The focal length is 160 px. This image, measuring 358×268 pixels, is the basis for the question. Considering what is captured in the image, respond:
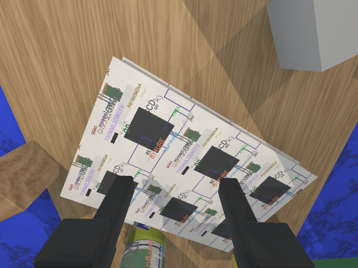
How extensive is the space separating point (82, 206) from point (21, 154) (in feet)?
0.290

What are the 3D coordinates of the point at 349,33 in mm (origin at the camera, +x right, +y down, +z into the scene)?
(91, -53, 84)

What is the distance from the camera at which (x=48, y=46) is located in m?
0.116

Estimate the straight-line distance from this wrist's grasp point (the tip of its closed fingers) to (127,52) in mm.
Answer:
106

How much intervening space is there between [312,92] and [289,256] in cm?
13.2

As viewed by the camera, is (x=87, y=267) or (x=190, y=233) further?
(x=190, y=233)

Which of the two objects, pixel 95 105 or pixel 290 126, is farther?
pixel 290 126

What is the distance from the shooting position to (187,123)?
120mm

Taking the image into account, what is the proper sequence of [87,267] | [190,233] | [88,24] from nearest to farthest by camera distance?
[87,267] → [88,24] → [190,233]

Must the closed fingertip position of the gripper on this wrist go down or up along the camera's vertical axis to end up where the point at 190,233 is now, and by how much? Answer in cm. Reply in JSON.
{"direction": "down", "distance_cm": 7.2}

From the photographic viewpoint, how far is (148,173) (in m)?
0.139

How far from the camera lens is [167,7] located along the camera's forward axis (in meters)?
0.108

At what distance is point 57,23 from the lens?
11.0cm

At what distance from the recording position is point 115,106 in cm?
11.2

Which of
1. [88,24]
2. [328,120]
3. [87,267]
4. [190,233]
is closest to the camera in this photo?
[87,267]

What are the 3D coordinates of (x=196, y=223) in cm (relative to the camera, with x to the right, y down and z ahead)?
(1.8, 9.6, 17.0)

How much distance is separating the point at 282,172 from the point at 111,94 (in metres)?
0.157

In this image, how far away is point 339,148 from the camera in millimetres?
164

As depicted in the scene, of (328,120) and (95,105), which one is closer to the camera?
(95,105)

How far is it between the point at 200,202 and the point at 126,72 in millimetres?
131

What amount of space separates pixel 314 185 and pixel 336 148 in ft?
0.166

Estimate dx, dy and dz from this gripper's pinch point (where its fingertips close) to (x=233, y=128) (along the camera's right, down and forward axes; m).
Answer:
(0.044, -0.042, 0.004)

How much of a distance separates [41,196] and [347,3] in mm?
294

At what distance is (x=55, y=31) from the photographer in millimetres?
112

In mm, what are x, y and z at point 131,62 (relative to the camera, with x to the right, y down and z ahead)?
(-36, -55, 121)

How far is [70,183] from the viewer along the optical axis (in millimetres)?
140

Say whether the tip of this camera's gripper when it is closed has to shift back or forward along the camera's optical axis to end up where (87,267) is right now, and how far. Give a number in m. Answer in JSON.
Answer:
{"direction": "back", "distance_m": 0.057}
